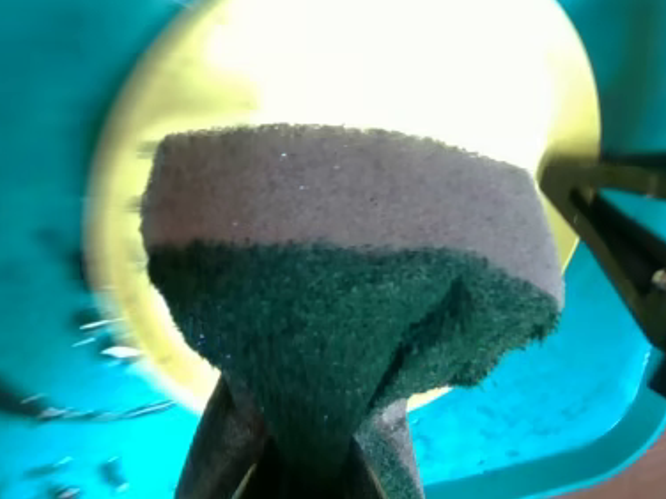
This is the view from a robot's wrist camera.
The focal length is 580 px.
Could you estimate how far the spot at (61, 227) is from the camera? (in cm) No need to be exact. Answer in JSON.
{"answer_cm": 18}
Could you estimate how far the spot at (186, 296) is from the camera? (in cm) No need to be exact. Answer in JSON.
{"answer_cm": 7}
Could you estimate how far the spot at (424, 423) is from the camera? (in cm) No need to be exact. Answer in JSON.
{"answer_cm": 28}
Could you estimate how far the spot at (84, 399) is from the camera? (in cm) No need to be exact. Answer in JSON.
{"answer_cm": 21}
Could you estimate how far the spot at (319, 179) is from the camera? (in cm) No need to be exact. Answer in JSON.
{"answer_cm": 7}
